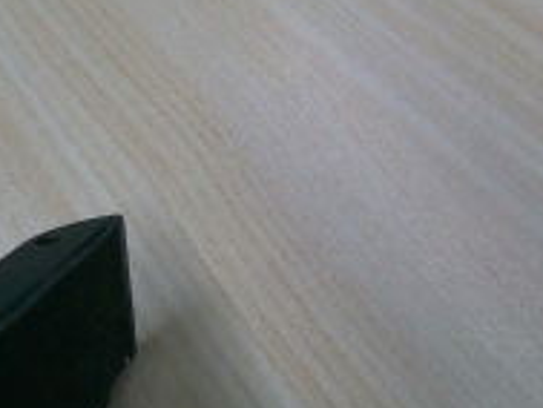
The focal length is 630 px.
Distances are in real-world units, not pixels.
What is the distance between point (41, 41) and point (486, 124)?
91mm

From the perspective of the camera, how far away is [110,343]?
81 mm

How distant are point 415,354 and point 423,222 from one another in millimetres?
23

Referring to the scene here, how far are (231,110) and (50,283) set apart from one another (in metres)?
0.060

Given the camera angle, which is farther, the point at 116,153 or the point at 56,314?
the point at 116,153

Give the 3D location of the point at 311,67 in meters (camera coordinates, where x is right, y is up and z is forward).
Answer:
(0.008, 0.027, 0.123)

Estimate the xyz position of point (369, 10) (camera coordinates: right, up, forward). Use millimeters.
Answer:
(20, 40, 127)

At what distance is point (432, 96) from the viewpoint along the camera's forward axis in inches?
4.56

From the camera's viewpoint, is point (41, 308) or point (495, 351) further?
point (495, 351)

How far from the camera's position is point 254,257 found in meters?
0.107

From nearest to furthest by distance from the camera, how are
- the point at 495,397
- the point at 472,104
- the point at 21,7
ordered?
1. the point at 495,397
2. the point at 472,104
3. the point at 21,7

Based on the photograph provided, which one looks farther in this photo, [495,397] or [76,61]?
[76,61]

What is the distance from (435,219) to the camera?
0.344 feet

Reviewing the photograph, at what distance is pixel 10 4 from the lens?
14.2cm

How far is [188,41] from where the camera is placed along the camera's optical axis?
0.426ft

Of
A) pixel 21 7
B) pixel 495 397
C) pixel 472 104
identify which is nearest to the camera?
pixel 495 397

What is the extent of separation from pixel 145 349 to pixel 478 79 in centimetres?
7.7

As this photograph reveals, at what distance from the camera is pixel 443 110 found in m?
0.114

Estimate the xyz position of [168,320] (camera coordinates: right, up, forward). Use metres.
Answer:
(-0.016, -0.019, 0.105)

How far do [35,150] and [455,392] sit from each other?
8.6 centimetres

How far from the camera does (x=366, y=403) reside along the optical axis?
9.4 cm

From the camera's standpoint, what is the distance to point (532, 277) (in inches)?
3.85

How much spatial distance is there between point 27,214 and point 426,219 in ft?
0.230
